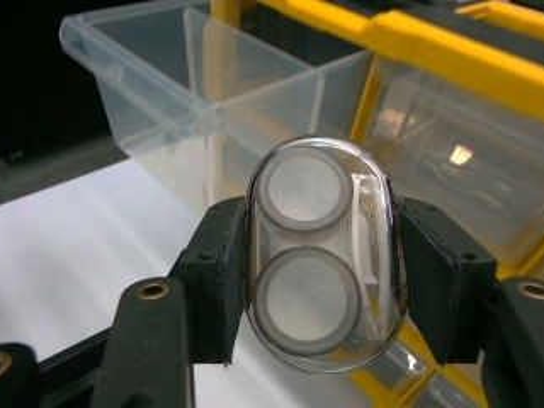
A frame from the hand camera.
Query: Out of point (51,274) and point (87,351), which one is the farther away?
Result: point (51,274)
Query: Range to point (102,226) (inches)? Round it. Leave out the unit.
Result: 18
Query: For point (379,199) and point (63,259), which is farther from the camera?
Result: point (63,259)
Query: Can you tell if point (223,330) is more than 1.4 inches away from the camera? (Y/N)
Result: Y
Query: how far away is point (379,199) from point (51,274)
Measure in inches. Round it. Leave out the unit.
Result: 17
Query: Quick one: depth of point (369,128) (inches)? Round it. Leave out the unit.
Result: 9
